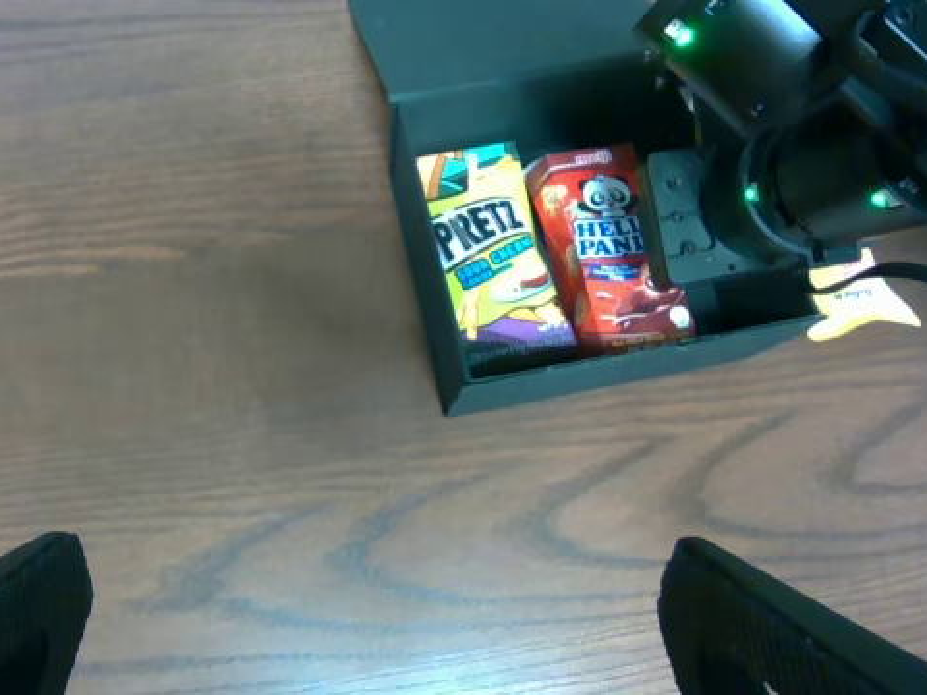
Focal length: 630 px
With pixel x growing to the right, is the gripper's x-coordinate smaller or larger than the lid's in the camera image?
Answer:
Smaller
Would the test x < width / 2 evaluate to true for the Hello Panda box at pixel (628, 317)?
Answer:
No
